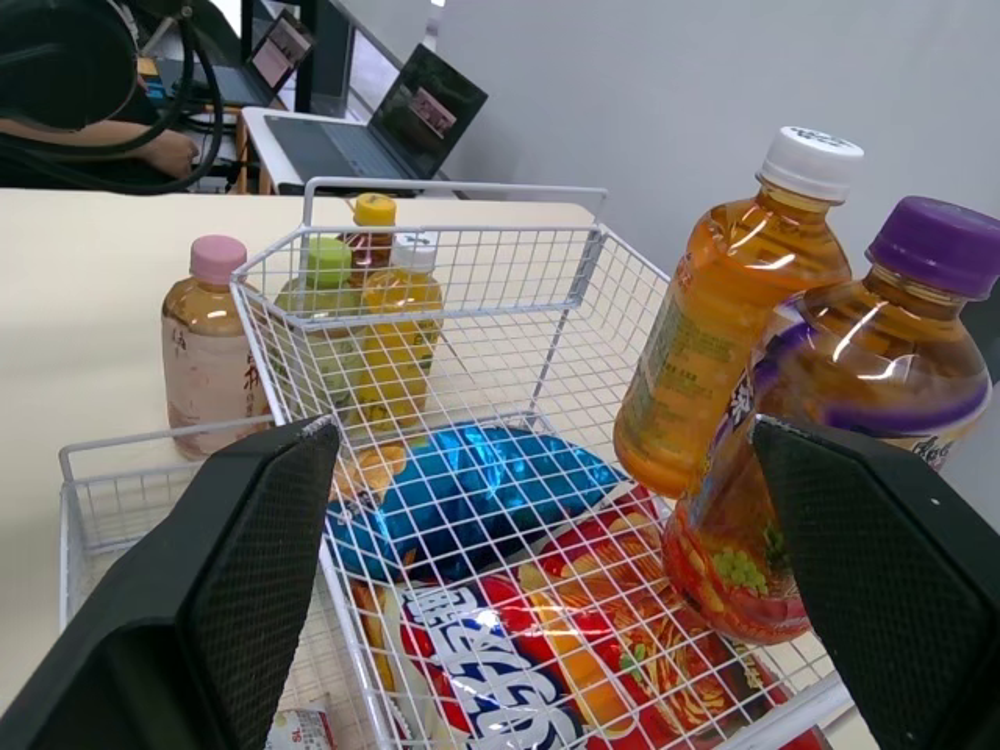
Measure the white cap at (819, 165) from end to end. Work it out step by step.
Physical size ~ 2.9 cm
Opposite edges: (771, 146), (851, 178)
Size in pixels = sqrt((851 - 771)**2 + (178 - 146)**2) = 86 px
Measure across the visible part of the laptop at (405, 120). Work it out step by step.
Physical size ~ 34.5 cm
Opposite edges: (296, 171), (478, 87)
Size in pixels = sqrt((478 - 296)**2 + (171 - 87)**2) = 200 px
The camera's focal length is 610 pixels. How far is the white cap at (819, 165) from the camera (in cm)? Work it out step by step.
Depth = focal length * physical size / size in pixels = 610 * 2.9 / 86 = 20.6 cm
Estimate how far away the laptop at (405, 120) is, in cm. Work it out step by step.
Depth = focal length * physical size / size in pixels = 610 * 34.5 / 200 = 105.2 cm
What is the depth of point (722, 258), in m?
0.212
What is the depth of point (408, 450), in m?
0.316
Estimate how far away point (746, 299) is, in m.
0.212
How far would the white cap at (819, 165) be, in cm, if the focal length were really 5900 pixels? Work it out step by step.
Depth = focal length * physical size / size in pixels = 5900 * 2.9 / 86 = 199.0 cm
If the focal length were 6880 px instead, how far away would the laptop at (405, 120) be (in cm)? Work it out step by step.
Depth = focal length * physical size / size in pixels = 6880 * 34.5 / 200 = 1186.8 cm
